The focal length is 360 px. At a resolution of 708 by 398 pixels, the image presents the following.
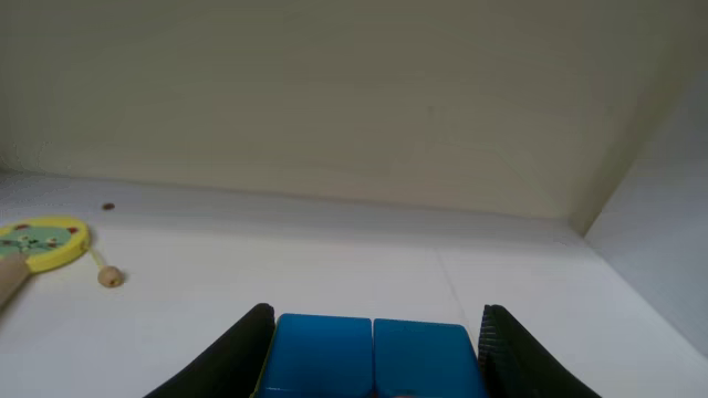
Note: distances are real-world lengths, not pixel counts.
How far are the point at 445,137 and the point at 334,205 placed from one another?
118 millimetres

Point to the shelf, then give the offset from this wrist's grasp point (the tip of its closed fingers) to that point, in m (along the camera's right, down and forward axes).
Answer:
(331,275), offset (-0.015, 0.022, 0.161)

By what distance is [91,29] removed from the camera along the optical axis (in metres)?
0.237

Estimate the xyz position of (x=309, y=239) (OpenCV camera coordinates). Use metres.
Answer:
(-0.034, 0.030, 0.290)

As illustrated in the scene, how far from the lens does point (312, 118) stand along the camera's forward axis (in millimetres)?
298

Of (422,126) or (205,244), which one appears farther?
(422,126)

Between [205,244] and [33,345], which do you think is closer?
[33,345]

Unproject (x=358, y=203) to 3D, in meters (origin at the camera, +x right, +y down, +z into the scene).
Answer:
(0.007, 0.002, 0.348)

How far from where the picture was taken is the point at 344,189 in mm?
342

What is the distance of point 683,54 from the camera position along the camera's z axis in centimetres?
31.2

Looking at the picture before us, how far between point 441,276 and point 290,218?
133 millimetres

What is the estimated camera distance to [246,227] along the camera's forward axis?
0.940 feet

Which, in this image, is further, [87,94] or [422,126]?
[422,126]

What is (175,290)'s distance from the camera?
0.222 m

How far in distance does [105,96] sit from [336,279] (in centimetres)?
21.4

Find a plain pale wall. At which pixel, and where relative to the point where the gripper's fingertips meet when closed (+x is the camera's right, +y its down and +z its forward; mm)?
(331, 100), offset (-17, -113, 193)

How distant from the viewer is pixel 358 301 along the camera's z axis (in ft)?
0.803

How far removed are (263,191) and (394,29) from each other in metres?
0.174

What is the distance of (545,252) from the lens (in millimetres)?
339
